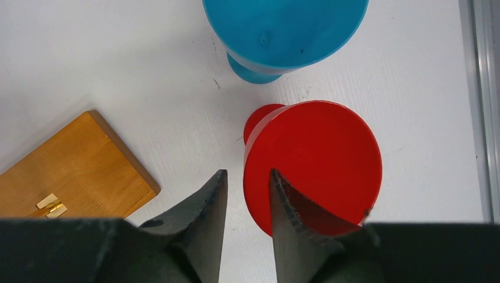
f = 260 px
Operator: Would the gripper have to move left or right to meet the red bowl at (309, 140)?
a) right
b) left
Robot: a) right
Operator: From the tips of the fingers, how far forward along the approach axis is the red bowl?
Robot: 12 mm
